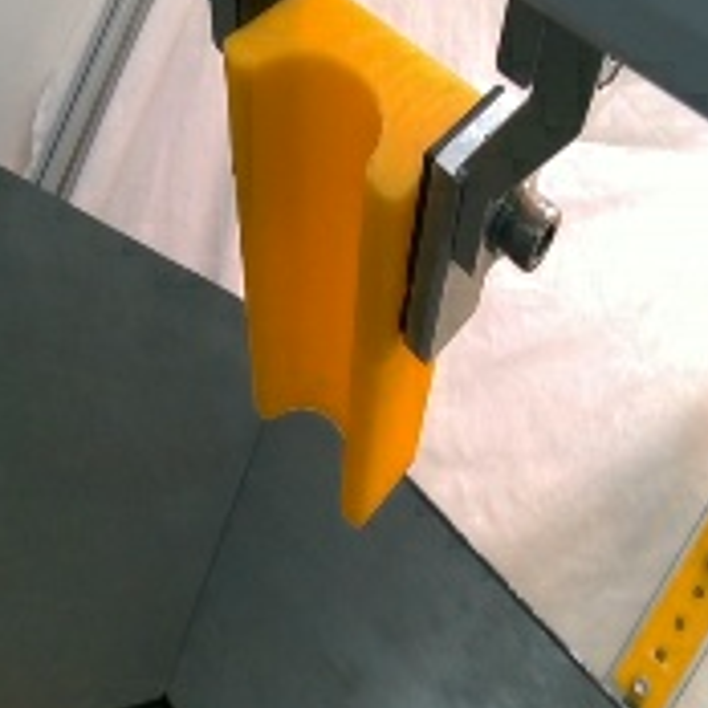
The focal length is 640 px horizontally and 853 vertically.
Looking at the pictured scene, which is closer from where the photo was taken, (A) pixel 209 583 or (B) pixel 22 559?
(B) pixel 22 559

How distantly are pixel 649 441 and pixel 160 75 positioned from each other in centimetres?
60.6

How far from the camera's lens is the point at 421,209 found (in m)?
0.112

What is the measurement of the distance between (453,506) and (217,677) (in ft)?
0.841

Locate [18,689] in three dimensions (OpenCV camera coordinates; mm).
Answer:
(-155, 117, 281)

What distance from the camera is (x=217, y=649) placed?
1.252 ft

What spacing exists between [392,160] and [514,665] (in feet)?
1.126

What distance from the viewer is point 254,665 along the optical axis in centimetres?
37.9

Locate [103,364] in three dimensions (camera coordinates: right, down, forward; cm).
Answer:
(-14.1, 0.4, 34.9)

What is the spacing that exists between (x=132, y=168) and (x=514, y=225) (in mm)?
718

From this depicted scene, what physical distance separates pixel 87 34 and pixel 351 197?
2.590 feet

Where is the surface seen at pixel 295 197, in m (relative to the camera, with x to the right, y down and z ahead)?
(-0.014, -0.027, 0.146)

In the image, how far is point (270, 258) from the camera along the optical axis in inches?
6.16

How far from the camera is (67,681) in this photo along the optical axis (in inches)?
12.01

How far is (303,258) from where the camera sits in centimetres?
15.8

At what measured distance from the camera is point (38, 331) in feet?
1.028

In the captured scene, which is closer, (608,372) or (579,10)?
(579,10)

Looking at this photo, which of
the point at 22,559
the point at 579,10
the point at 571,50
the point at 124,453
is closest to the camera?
the point at 579,10

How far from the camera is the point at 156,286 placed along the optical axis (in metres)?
0.397

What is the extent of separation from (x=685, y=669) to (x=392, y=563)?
0.196 m

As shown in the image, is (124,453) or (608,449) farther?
(608,449)

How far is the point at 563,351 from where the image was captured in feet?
1.839

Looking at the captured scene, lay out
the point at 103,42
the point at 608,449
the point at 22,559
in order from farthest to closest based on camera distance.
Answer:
the point at 103,42, the point at 608,449, the point at 22,559
